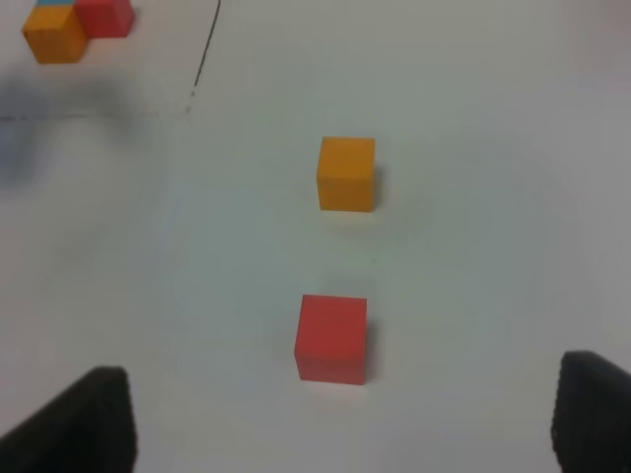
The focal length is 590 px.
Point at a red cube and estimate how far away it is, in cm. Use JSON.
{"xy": [329, 352], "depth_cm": 34.7}
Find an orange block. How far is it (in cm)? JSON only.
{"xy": [347, 158], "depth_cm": 44.0}
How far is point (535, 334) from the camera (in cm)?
39.1
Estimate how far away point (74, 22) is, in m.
0.593
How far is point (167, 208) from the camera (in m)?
0.478
